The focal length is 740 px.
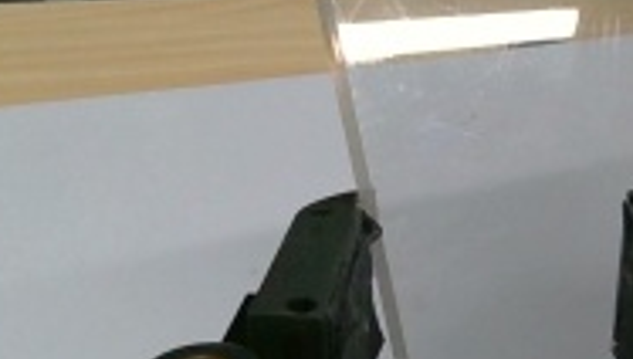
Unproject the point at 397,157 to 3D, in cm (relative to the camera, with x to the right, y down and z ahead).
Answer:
(1.3, -0.3, 11.3)

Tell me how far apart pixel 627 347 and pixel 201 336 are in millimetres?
188

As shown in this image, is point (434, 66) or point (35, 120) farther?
point (35, 120)

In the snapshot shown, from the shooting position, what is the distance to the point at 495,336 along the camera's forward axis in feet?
0.37

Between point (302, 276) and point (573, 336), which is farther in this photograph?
point (573, 336)

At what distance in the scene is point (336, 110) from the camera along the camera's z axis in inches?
14.29

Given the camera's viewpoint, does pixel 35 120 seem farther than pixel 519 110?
Yes

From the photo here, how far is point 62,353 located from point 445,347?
0.18m

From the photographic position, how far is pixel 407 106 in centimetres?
11.5

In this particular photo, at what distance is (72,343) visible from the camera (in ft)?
0.85

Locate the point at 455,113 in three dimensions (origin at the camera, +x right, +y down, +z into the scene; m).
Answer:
(0.022, -0.011, 0.117)

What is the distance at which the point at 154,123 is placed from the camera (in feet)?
1.11

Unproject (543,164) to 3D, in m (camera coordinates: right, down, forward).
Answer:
(0.038, -0.003, 0.121)

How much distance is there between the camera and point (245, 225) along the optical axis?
304 mm

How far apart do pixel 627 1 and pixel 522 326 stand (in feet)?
0.21

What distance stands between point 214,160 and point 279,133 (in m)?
0.03

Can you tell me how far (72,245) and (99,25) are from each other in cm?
15.8

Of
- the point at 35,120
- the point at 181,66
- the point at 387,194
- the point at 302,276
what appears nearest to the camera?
the point at 302,276

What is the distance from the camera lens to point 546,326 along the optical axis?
0.12m

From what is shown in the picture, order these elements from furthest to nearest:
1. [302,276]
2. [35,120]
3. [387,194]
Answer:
[35,120] > [387,194] > [302,276]

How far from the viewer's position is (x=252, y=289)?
0.28 meters

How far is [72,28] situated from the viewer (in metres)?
0.40
